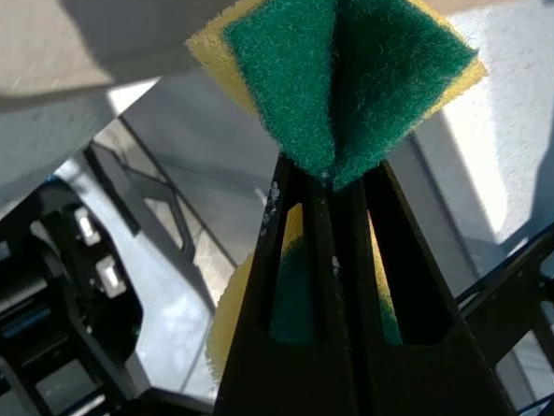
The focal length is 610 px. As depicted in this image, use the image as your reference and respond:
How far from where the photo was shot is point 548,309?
19.45 inches

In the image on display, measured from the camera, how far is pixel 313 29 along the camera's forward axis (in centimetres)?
11.4

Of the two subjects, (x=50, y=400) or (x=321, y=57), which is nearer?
(x=321, y=57)

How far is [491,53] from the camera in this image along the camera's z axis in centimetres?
46.7

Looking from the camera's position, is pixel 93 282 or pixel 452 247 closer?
pixel 452 247

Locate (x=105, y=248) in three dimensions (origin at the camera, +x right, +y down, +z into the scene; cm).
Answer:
(-28.6, 6.5, 101.2)

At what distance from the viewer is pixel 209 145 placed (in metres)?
0.922

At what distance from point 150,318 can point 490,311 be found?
689 millimetres

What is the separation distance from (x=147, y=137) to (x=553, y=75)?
2.396 feet

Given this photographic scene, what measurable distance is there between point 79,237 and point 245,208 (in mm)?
280

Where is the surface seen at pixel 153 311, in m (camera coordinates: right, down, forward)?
(-0.208, 0.173, 1.029)

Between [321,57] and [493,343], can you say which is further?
[493,343]

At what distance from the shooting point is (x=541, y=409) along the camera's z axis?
0.488m

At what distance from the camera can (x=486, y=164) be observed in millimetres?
482

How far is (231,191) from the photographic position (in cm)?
100.0

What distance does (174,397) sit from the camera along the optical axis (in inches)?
29.07

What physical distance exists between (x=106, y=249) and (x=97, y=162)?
0.598 ft

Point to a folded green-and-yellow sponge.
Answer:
(341, 70)
